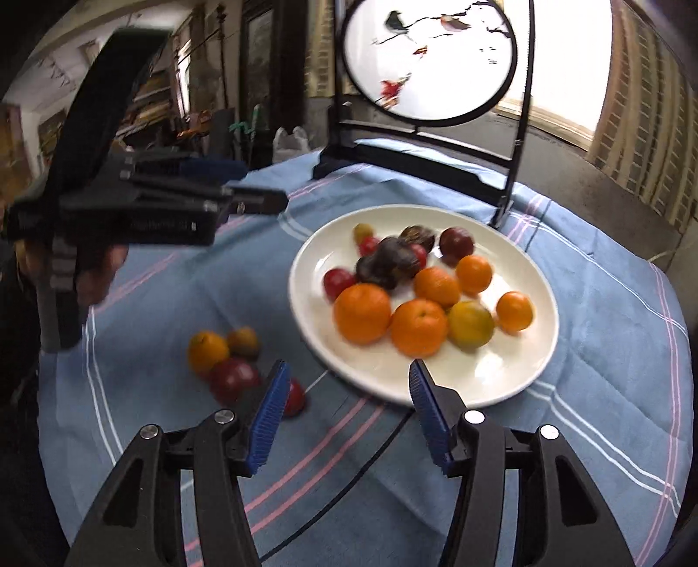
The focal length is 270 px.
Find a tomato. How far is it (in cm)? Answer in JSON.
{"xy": [338, 278], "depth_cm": 22.9}
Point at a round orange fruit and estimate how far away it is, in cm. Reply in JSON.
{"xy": [435, 284], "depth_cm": 21.2}
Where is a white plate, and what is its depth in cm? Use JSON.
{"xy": [488, 377], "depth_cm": 18.1}
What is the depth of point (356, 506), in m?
0.131
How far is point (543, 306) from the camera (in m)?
0.212
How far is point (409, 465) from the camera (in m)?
0.146
